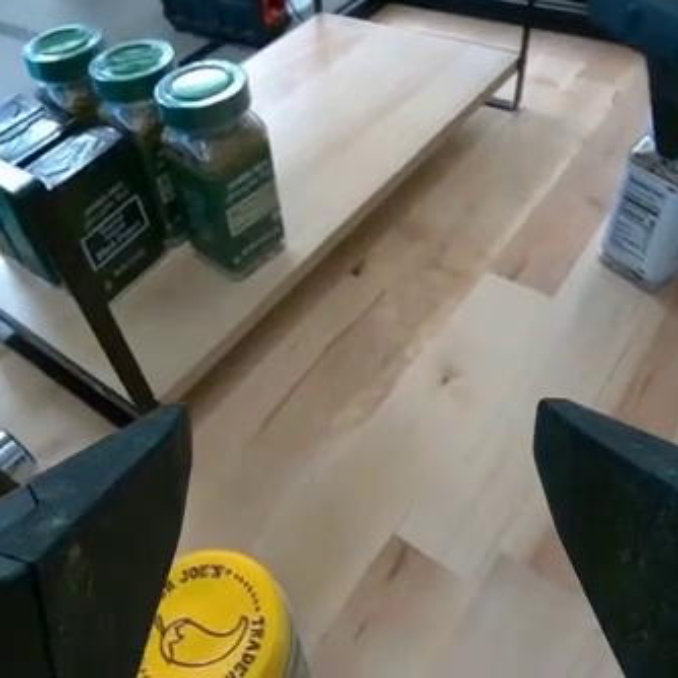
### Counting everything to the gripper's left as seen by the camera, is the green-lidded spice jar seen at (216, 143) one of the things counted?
yes

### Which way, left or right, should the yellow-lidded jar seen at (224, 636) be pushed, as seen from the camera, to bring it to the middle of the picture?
right

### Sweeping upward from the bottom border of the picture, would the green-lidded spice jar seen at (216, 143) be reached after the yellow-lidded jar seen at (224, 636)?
yes

